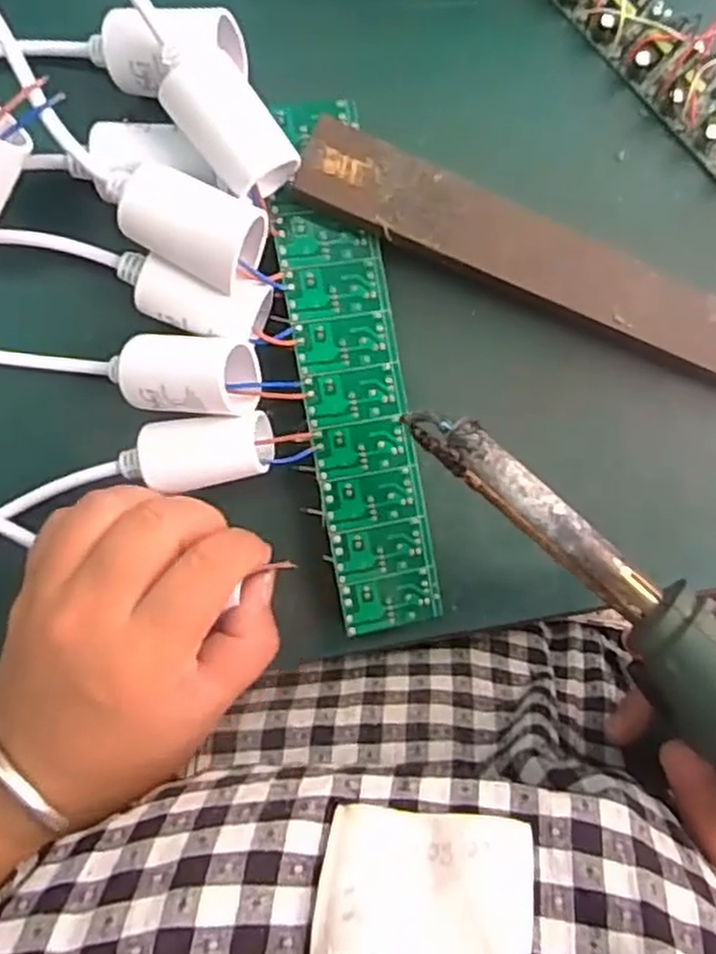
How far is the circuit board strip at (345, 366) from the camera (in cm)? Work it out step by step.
Edge pixels: (298, 106), (389, 629)
Physical size ≈ 20.4 cm
Apparent size = √((389 - 298)² + (629 - 106)²) = 531 px
Focal length ≈ 740 px
Distance = focal length · physical size / apparent size = 740 · 20.4 / 531 = 28.4 cm
